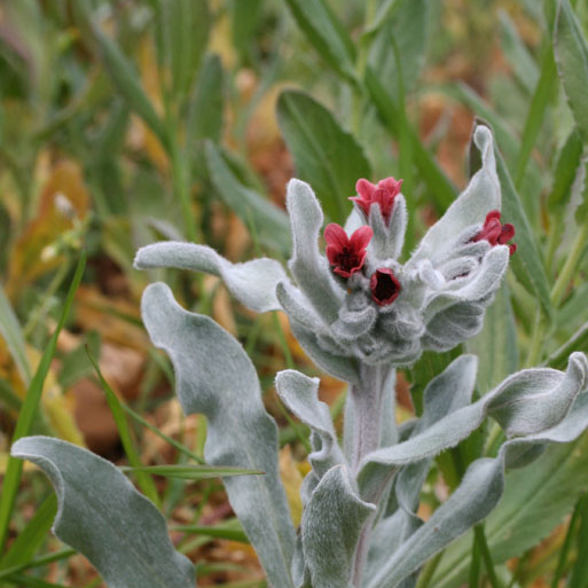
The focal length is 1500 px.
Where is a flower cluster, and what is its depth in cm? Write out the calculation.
Pixel: (373, 274)
Endpoints: (139, 267), (514, 250)
Span in the image = √((514 − 139)² + (267 − 250)²) = 375 px
Real span ≈ 8.3 cm
Distance from the camera = focal length × real span ÷ span in the image = 1500 × 8.3 ÷ 375 = 33.2 cm
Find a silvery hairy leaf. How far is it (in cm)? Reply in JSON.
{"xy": [228, 423], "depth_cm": 37.3}
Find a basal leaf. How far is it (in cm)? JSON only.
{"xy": [125, 545], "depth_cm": 36.0}
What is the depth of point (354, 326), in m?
0.329
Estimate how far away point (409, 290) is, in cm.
33.2
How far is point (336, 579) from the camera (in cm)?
32.5
